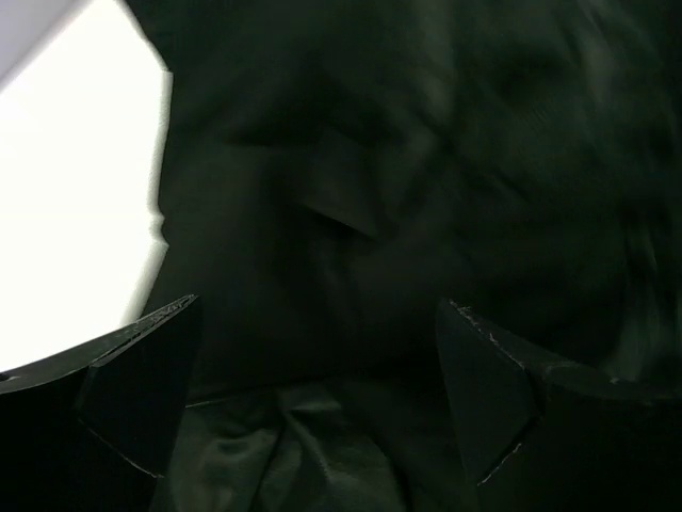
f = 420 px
**Based on this photo, what's the distance between pixel <464, 56> and pixel <451, 193> (mm)?**
98 millimeters.

**Tell me the distance from the viewpoint to pixel <451, 193>. (in mm)**
288 millimeters.

**Tell me how far into the scene pixel <45, 276> sits, measured from the camera. (in mm)**
384 millimeters.

**How far into the scene is pixel <157, 464>, counting from the camera (mm)?**
113 millimeters.

**Determine the distance from pixel <157, 464> to pixel <45, 276>. (in mm)**
352 millimeters.

**how far pixel <150, 200> from pixel <428, 122>
(in mm)**
242 millimeters.

